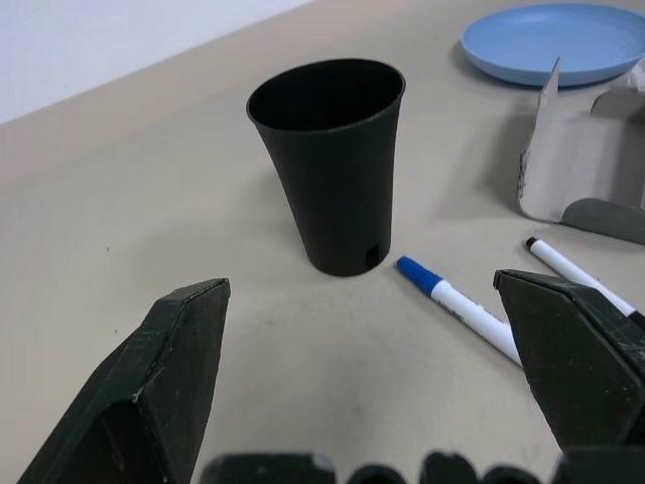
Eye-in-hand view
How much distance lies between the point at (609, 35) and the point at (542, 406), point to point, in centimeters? 49.8 cm
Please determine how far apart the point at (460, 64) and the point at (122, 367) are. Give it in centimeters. 46.2 cm
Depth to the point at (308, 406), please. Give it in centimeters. 19.4 cm
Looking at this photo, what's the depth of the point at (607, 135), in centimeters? 31.1 cm
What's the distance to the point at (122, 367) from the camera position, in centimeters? 6.3 cm
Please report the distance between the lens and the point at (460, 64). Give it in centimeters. 42.9 cm
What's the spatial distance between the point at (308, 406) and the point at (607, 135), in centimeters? 30.8 cm
